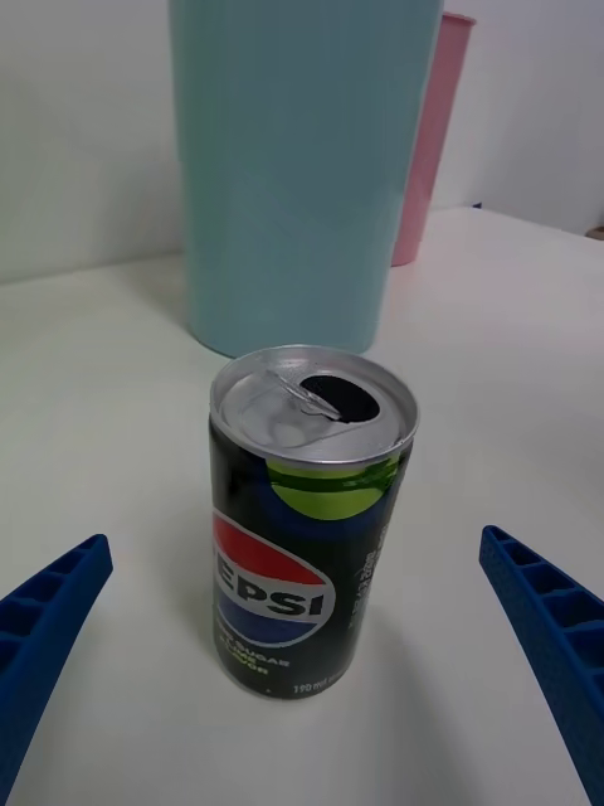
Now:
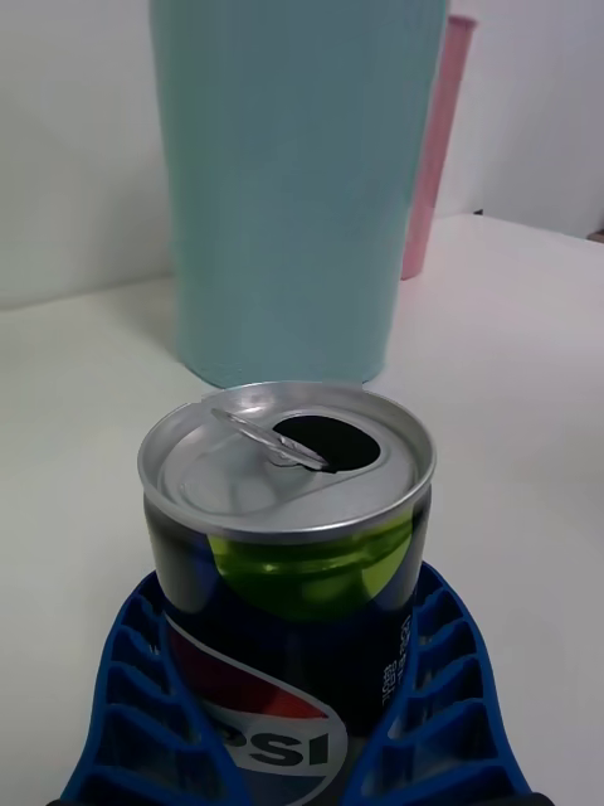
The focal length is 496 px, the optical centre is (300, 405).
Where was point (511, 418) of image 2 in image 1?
[488, 391]
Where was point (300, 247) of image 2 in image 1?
[300, 227]
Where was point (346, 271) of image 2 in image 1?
[342, 251]
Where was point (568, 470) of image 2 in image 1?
[535, 436]
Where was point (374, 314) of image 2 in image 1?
[366, 292]
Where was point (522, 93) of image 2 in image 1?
[522, 91]
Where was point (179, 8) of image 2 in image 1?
[199, 8]
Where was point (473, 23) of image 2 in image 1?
[471, 21]
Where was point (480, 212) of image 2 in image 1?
[478, 205]
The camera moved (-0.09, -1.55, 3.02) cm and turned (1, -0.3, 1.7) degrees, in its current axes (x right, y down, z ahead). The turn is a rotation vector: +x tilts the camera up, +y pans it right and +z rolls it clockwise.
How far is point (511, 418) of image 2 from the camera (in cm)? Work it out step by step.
Same point in image 1: (488, 391)
Lens distortion: small
With the camera's turn undone = (488, 391) rotated by (-1, 0.3, -1.7) degrees = (491, 394)
Disparity in y = 394 − 418 = -24 px
Pixels from centre = 394 − 405 = -11 px
Depth = (focal length × move down − pixels from centre × move ahead) ÷ disparity = (496 × (-1.55) − (-11) × 3.02) ÷ (-24) = (-768.8 − (-33.22)) ÷ (-24) = -735.58 ÷ (-24) = 30.6 cm
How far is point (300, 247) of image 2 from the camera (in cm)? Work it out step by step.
Same point in image 1: (300, 227)
Lens distortion: small
With the camera's turn undone = (300, 227) rotated by (-1, 0.3, -1.7) degrees = (297, 237)
Disparity in y = 237 − 247 = -10 px
Pixels from centre = 237 − 405 = -168 px
Depth = (focal length × move down − pixels from centre × move ahead) ÷ disparity = (496 × (-1.55) − (-168) × 3.02) ÷ (-10) = (-768.8 − (-507.36)) ÷ (-10) = -261.44 ÷ (-10) = 26.1 cm
